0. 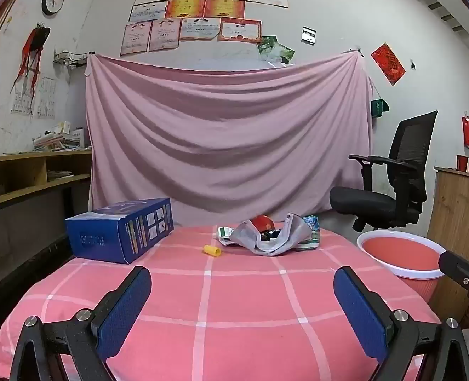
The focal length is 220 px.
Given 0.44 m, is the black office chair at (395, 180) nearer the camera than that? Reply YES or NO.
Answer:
NO.
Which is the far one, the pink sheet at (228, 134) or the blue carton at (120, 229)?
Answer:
The more distant is the pink sheet.
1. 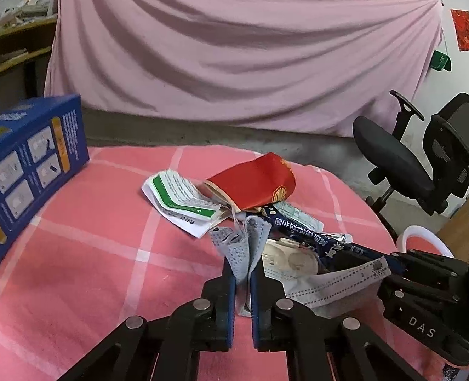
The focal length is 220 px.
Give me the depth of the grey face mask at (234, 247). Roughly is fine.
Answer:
Approximately 0.10 m.
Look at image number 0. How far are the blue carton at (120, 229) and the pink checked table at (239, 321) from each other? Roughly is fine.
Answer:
About 0.21 m.
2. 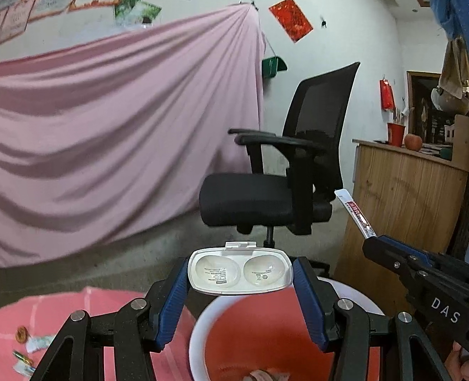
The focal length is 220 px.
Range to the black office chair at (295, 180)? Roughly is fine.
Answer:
Depth: 0.52 m.
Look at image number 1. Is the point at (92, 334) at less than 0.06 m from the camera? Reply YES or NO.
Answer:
NO.
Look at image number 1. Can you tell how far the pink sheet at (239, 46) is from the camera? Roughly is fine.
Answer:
Roughly 0.74 m.
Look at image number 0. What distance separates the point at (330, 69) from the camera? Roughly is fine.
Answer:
It's roughly 1.20 m from the lens.
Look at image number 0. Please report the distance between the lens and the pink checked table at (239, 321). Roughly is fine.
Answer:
The depth is 0.19 m.
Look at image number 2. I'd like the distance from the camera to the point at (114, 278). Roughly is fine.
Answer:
The camera is 0.96 m from the point at (114, 278).
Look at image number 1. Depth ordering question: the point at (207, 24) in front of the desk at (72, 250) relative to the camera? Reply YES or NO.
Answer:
NO.
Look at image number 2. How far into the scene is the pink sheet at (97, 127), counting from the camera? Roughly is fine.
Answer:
It's 0.76 m away.
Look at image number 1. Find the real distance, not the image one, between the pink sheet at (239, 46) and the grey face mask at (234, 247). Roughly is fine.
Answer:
approx 0.88 m
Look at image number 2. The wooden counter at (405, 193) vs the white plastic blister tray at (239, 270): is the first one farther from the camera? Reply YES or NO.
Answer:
YES.
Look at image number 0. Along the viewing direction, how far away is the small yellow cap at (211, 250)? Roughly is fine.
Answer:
Roughly 0.35 m from the viewpoint.
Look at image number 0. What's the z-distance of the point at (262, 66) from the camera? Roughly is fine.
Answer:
About 1.20 m from the camera.
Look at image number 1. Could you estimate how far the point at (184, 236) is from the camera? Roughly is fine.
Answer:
Maybe 0.17 m.
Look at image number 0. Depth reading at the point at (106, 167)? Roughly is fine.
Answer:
Close to 1.08 m.
